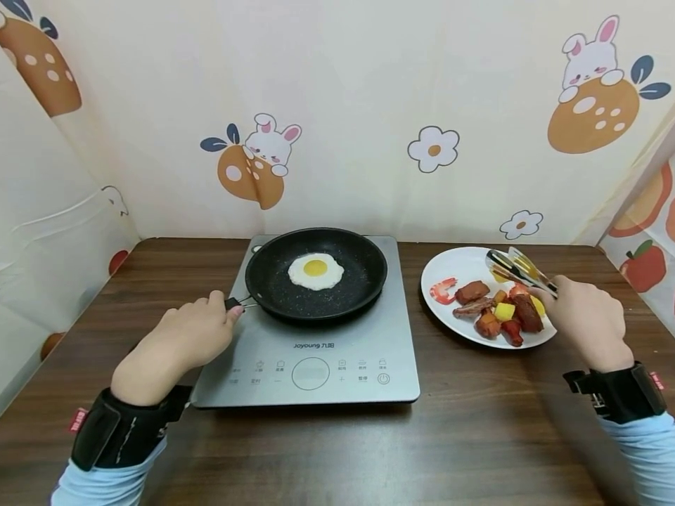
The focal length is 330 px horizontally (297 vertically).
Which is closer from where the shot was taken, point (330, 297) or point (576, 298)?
point (576, 298)

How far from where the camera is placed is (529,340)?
1.560ft

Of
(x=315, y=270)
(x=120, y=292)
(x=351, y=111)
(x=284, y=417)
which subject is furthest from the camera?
(x=120, y=292)

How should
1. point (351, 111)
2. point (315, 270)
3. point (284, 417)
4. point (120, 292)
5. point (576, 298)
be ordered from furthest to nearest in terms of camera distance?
1. point (120, 292)
2. point (315, 270)
3. point (351, 111)
4. point (284, 417)
5. point (576, 298)

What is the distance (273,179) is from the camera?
0.582 metres

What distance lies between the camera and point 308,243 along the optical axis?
1.945 ft

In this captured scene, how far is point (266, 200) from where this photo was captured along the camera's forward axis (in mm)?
621

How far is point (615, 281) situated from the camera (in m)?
0.612

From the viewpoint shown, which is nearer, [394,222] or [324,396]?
[324,396]

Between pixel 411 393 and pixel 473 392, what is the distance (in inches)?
4.49

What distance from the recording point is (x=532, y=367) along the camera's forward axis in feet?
1.549

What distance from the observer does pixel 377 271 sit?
0.515m

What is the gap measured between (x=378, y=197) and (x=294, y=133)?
0.622 feet

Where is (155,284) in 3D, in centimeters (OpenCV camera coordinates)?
(-32.1, 6.3, 62.8)

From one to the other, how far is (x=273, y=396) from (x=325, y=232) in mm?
305

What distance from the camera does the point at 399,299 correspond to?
1.700 feet

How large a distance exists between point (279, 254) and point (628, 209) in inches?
27.39

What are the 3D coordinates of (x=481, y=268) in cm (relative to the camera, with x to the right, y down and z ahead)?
(28.0, 3.3, 60.5)

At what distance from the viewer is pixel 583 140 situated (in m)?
0.495

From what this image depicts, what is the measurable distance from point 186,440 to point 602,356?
1.647 ft

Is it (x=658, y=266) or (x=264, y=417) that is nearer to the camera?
(x=264, y=417)

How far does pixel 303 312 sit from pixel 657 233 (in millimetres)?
654

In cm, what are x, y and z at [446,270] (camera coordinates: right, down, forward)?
(20.6, 3.6, 59.8)
